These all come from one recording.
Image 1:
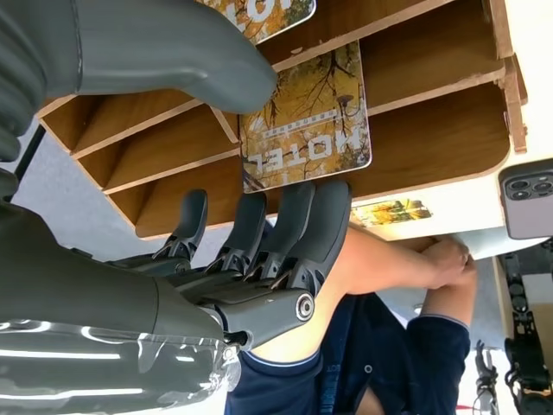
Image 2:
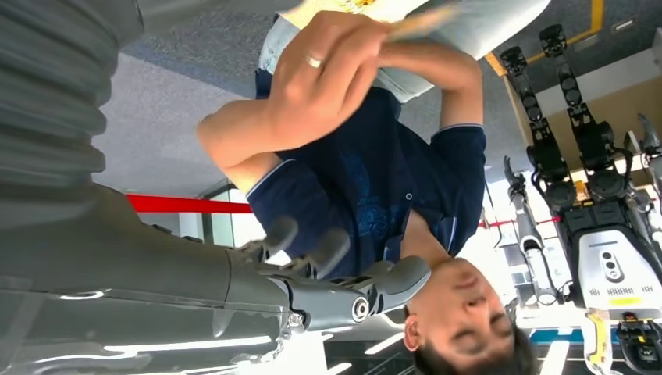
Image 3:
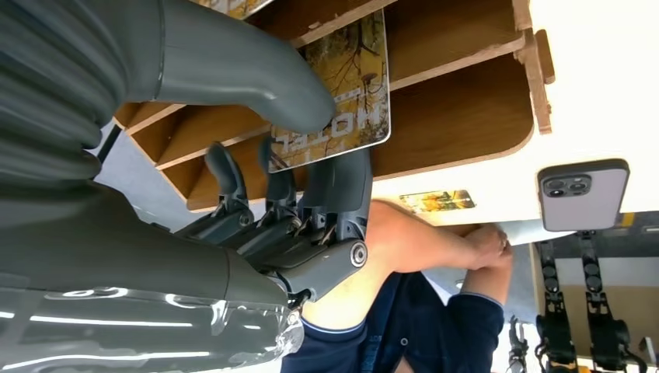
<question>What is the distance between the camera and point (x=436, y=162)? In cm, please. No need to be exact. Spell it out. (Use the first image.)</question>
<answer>thirteen centimetres</answer>
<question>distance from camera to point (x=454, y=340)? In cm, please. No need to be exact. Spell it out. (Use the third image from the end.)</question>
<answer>seventy-four centimetres</answer>
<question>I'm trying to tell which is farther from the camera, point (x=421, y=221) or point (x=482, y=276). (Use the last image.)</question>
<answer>point (x=482, y=276)</answer>
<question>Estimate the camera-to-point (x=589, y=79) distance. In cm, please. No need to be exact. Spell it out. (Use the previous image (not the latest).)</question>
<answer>three hundred twenty-two centimetres</answer>
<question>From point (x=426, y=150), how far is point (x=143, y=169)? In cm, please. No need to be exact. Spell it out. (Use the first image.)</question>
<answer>thirteen centimetres</answer>
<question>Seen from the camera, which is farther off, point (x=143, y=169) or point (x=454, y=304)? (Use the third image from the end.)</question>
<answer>point (x=454, y=304)</answer>
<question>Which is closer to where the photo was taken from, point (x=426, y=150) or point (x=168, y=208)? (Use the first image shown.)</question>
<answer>point (x=426, y=150)</answer>
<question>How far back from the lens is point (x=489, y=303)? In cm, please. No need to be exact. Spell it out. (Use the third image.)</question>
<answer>seventy-seven centimetres</answer>
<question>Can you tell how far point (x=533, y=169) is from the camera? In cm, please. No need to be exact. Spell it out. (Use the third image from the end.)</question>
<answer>thirty-one centimetres</answer>
